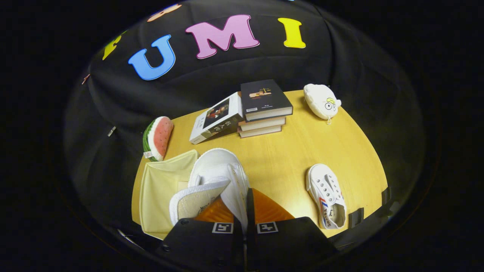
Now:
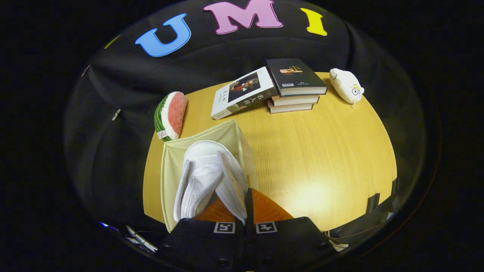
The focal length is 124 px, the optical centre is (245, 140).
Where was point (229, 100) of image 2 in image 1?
[204, 127]
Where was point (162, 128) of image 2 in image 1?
[149, 149]
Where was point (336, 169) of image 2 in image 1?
[304, 188]
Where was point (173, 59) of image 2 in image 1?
[161, 84]
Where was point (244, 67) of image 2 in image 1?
[223, 90]
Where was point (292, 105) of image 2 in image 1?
[261, 129]
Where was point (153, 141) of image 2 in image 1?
[142, 160]
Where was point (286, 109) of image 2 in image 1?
[255, 133]
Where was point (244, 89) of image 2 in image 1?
[216, 116]
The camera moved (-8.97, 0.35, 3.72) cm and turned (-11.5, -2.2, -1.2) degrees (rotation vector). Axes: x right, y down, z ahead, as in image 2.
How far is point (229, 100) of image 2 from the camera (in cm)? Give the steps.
Same point in image 1: (204, 127)
Lens distortion: too large to triangulate
Depth ≈ 42.2 cm
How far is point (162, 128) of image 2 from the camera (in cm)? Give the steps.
Same point in image 1: (149, 149)
Lens distortion: too large to triangulate
Depth ≈ 41.7 cm
